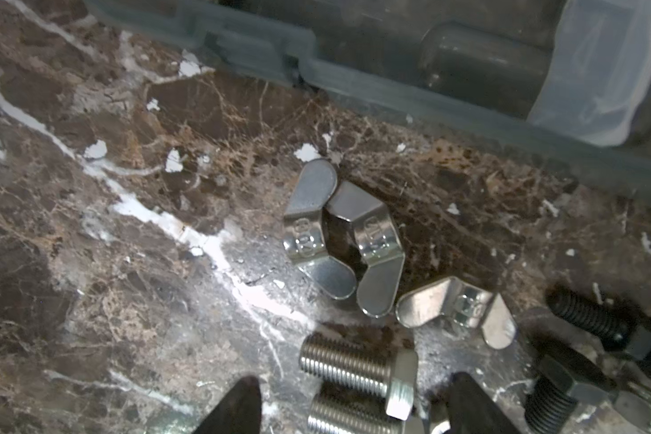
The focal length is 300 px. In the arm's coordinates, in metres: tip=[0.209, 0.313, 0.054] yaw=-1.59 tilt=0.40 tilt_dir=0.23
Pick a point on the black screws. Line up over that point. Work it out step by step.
Black screws: at (594, 316)
Spot straight below the gripper: (366, 329)
Error right in the picture ≈ 0.090 m
Error up in the picture ≈ 0.014 m
Picture right, in the arm's axes = (cos(yaw), sin(yaw)) = (cos(-1.59), sin(-1.59)) = (-0.019, -1.000)
Picture up, in the arm's axes = (-sin(yaw), cos(yaw)) = (1.000, -0.019)
Move = error right × picture right + error up × picture up = 0.090 × (-0.019, -1.000) + 0.014 × (1.000, -0.019) = (0.012, -0.090) m
Target = tip + move = (0.209, 0.313) + (0.012, -0.090) = (0.221, 0.223) m
Distance to move = √(0.012² + (-0.090)²) = 0.091 m
Lined up before moving (within 0.02 m)? 0.091 ≥ 0.02, so no
